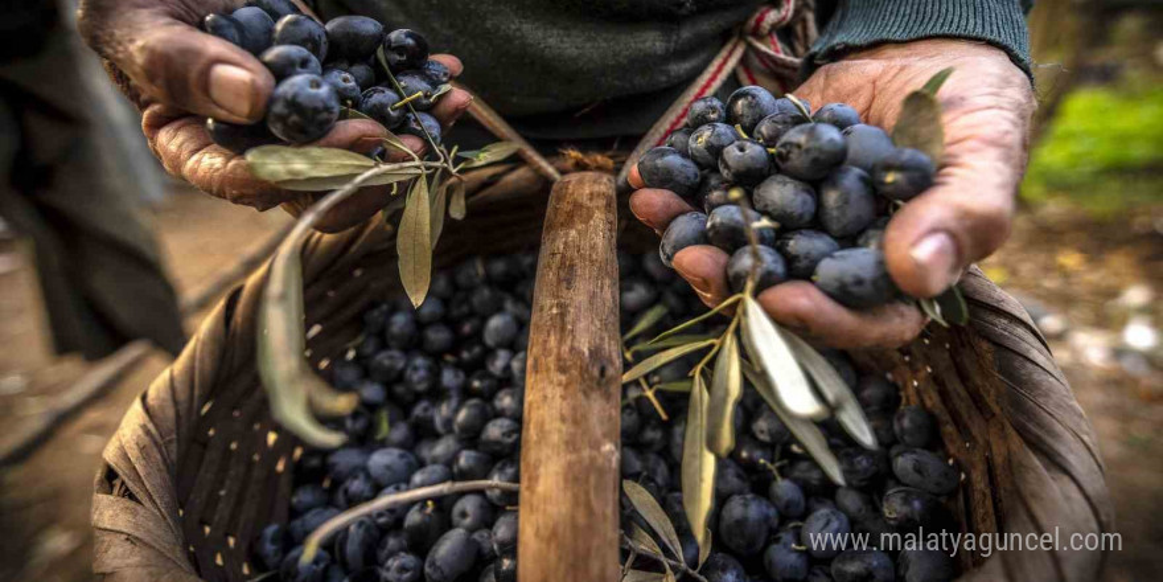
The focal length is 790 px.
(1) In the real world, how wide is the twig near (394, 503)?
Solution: It measures about 0.5 cm.
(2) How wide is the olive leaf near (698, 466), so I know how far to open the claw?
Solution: 1.3 cm, roughly.
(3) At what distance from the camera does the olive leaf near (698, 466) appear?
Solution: Its depth is about 31.6 cm.
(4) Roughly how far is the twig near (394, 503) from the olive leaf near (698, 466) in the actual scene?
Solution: Roughly 12.4 cm.
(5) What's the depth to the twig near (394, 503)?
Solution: 31.9 cm or so.
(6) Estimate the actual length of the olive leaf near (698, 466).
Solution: Roughly 7.1 cm at its longest.
